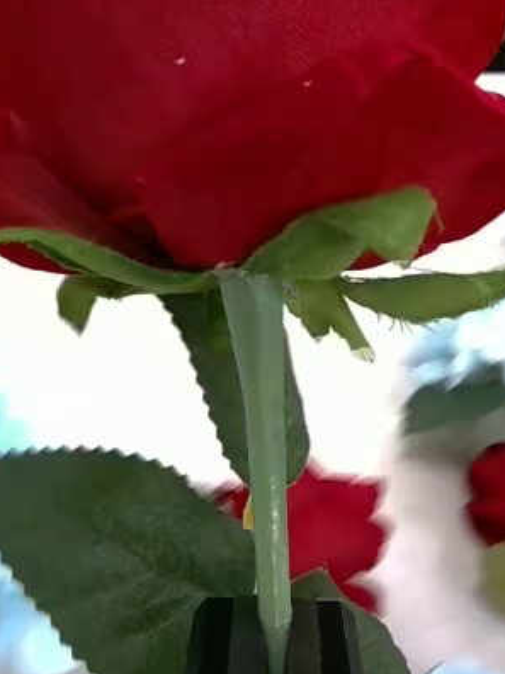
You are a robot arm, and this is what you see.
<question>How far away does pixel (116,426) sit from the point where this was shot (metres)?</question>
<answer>about 0.372 m</answer>
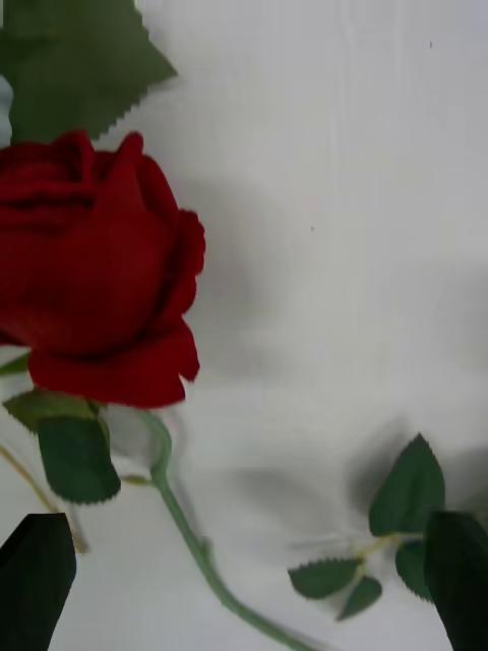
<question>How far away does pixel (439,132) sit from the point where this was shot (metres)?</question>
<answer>about 0.134 m</answer>
